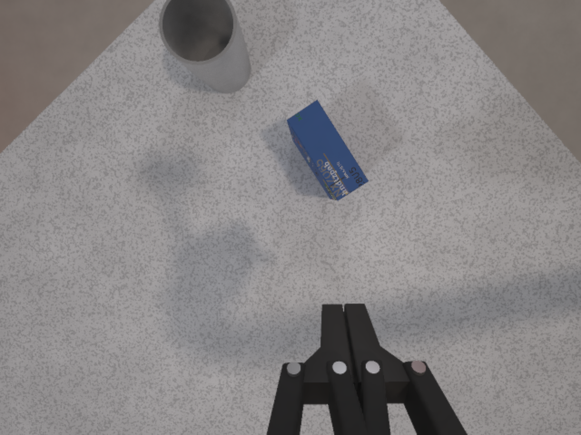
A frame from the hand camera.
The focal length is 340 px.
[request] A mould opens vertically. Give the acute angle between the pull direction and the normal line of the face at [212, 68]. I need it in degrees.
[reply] 89°
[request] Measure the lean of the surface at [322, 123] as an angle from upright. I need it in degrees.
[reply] 90°
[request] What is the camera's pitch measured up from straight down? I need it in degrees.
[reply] 5°
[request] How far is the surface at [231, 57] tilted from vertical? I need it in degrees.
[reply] 2°
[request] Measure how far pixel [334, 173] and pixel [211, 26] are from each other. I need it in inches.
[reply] 8.7 in
